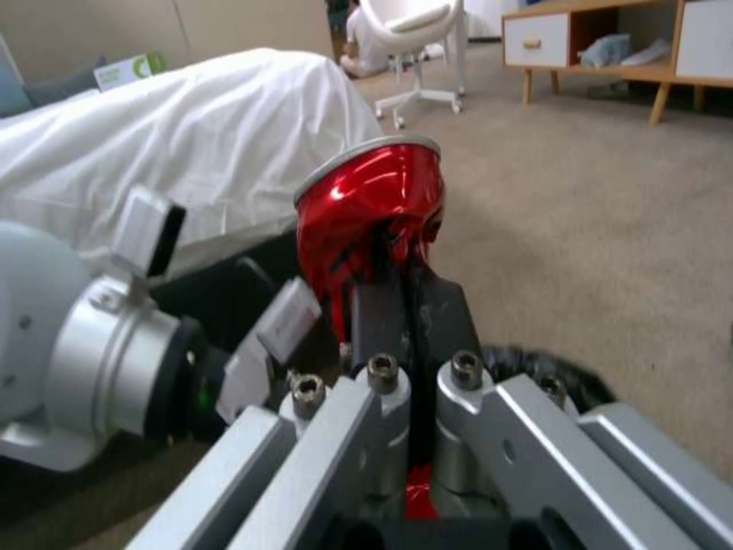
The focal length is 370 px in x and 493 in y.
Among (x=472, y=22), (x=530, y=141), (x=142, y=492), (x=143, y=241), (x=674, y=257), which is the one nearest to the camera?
(x=143, y=241)

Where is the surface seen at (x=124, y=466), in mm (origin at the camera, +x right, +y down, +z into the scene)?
(-546, 322, 845)

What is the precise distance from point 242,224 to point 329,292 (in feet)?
1.764

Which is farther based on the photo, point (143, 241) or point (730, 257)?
point (730, 257)

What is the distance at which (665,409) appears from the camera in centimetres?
64.8

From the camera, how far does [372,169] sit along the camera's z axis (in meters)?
0.109

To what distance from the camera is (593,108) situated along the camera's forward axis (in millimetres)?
1838

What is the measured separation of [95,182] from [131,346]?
42.2cm

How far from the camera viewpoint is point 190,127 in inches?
23.11

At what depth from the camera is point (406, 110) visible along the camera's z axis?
2724 millimetres

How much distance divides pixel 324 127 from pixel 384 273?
558 millimetres

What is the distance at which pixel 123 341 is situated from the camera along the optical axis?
0.255m

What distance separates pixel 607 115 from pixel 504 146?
0.481m

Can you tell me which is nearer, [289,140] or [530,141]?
[289,140]

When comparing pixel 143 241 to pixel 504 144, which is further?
pixel 504 144

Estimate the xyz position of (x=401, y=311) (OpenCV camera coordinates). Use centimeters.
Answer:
(1.0, 0.7, 10.9)

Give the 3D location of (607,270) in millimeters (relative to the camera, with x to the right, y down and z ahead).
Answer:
(619, -14, 950)

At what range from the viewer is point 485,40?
415.2 centimetres

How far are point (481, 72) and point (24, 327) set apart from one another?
3334mm

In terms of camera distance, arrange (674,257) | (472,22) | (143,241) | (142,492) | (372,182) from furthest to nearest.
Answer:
(472,22) > (674,257) > (142,492) > (143,241) > (372,182)

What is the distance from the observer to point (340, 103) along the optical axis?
65.6cm

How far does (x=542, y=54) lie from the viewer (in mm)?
1952

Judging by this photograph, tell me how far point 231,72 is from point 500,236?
0.878 meters
